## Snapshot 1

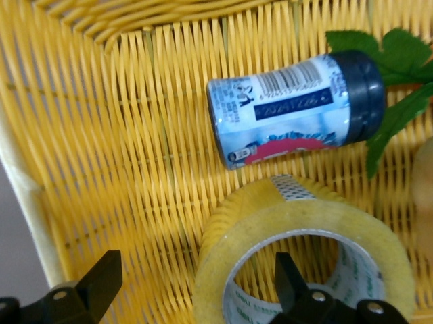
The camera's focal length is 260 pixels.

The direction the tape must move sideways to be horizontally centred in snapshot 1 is left.
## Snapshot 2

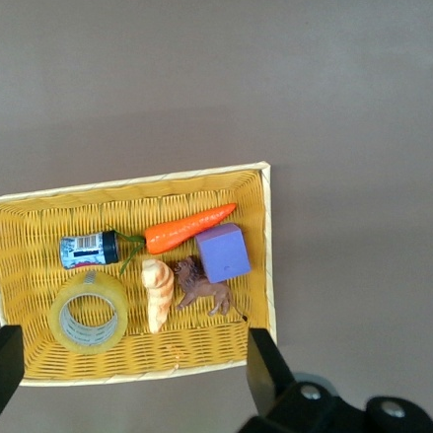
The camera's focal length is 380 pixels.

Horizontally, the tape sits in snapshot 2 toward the left.
